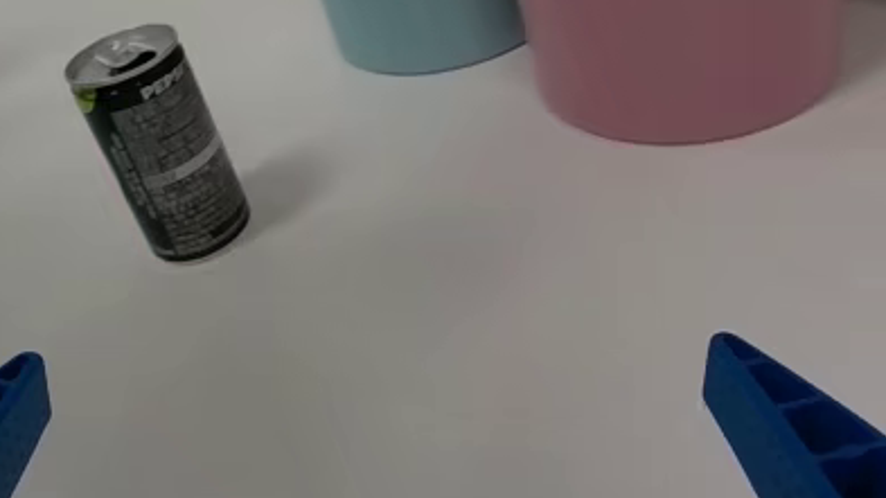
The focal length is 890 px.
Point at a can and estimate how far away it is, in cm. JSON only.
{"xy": [145, 104], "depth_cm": 37.7}
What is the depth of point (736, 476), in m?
0.27
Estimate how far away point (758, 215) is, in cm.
35.6
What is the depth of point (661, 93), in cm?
39.5
